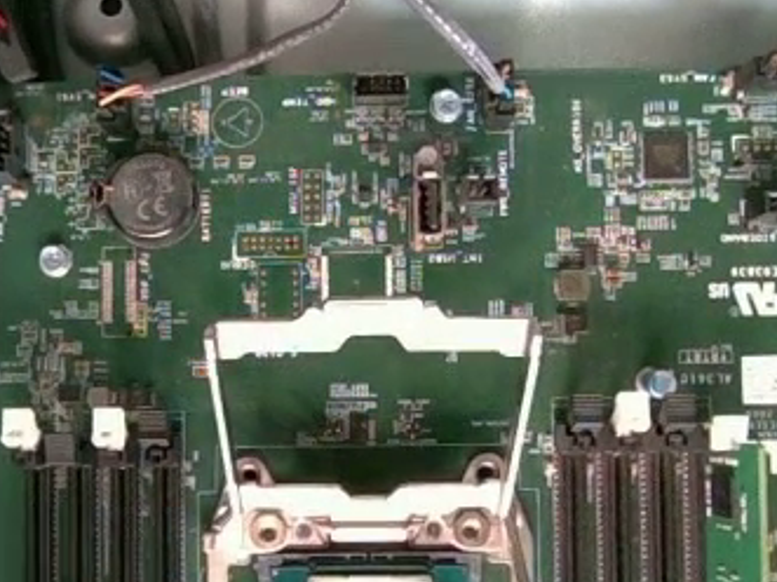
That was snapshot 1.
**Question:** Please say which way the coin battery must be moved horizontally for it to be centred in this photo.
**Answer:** Right.

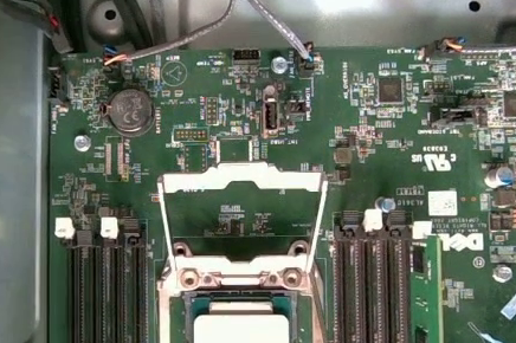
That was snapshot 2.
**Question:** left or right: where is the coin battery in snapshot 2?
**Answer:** Left.

